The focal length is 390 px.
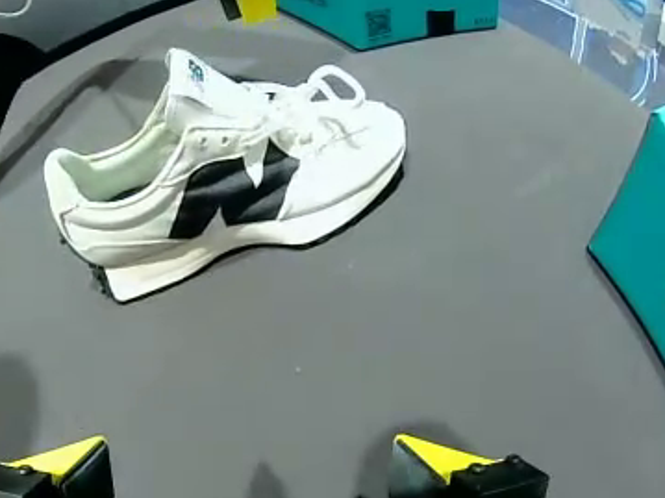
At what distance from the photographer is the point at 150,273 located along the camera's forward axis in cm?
27.3

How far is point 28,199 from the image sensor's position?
396 millimetres

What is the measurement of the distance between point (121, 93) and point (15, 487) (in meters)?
0.636

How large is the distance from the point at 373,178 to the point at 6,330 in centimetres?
36.4

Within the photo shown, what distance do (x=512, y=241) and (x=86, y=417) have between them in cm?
35.7

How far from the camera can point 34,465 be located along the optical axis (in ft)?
0.216

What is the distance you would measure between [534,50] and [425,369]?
23.12 inches

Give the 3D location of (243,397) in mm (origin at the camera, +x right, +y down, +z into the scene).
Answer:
(-55, 95, 234)

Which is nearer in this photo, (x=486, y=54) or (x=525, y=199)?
(x=525, y=199)

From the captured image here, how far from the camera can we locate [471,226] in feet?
1.018

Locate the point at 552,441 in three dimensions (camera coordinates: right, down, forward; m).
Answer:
(0.150, 0.113, 0.203)

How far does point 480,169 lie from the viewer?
35.3cm

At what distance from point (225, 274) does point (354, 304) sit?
4.05 inches

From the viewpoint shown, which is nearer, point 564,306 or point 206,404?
point 206,404

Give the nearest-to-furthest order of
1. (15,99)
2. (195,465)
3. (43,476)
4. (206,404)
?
(43,476) < (195,465) < (206,404) < (15,99)

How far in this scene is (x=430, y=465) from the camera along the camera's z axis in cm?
8.9

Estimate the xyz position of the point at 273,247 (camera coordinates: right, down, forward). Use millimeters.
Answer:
(-47, -2, 309)

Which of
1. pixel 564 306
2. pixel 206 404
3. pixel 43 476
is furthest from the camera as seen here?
pixel 564 306

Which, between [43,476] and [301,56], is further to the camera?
[301,56]

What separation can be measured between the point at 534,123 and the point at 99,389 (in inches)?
20.08

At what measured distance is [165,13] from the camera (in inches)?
32.47

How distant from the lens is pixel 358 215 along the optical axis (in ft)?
1.060

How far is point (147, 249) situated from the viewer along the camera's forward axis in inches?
9.98
